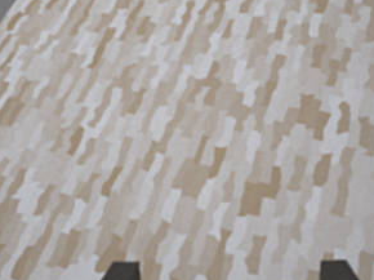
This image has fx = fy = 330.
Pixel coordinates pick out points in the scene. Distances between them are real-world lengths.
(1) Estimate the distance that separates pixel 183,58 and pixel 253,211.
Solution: approximately 0.198 metres
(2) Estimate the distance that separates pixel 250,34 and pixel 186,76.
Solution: approximately 0.091 metres
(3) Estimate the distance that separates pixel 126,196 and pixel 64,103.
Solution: approximately 0.145 metres
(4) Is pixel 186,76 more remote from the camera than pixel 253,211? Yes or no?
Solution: yes
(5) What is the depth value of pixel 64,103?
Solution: approximately 0.406 metres
